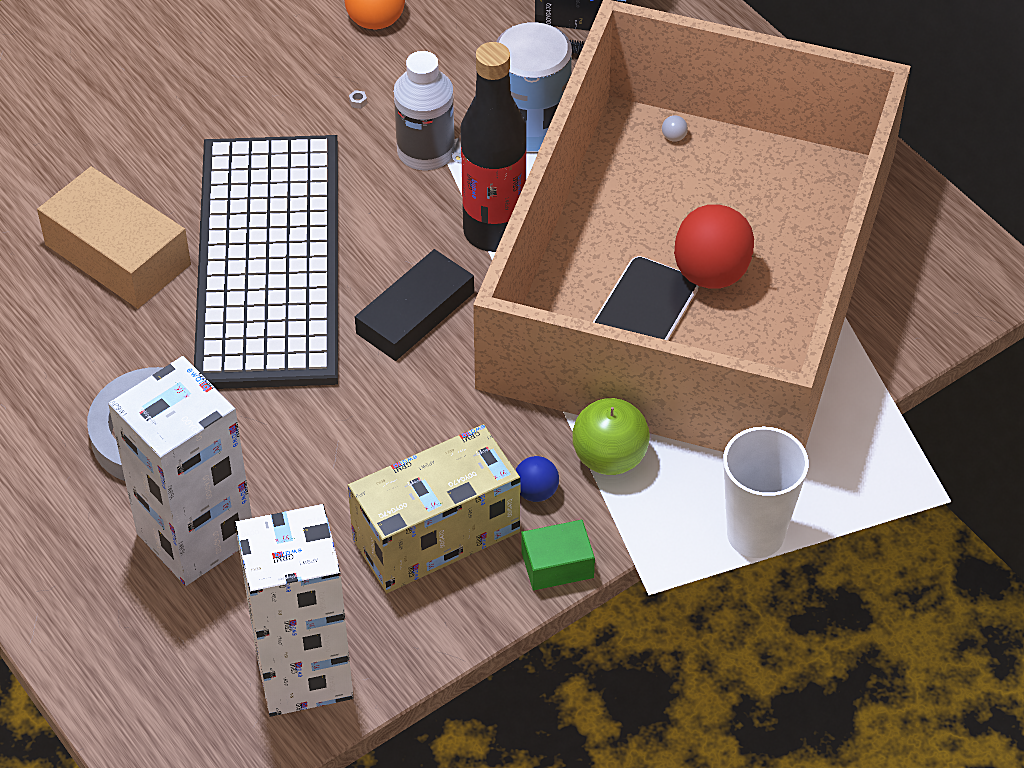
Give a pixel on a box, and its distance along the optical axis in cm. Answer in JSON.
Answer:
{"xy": [435, 508], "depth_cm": 201.5}

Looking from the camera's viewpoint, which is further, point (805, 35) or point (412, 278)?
point (805, 35)

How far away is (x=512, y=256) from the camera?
2.149 m

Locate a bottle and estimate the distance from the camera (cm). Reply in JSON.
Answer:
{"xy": [424, 114], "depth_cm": 229.7}

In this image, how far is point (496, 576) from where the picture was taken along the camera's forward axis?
2073 millimetres

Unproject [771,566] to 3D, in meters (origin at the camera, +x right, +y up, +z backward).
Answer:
(0.315, -0.222, -2.948)

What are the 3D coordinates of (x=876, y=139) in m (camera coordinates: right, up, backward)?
(0.333, 0.224, -2.219)

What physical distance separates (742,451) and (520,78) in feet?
1.521

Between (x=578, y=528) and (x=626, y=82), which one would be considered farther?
(x=626, y=82)

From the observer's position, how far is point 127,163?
236.6 cm

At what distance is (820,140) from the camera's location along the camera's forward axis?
7.781 feet

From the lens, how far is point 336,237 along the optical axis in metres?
2.291

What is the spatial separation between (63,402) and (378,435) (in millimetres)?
288

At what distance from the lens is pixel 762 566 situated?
9.672ft

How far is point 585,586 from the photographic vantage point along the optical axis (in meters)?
2.067

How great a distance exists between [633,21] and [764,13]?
0.512m

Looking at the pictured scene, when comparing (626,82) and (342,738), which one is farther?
(626,82)

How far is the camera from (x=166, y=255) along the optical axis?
2.244 metres

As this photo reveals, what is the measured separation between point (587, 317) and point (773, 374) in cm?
24.8
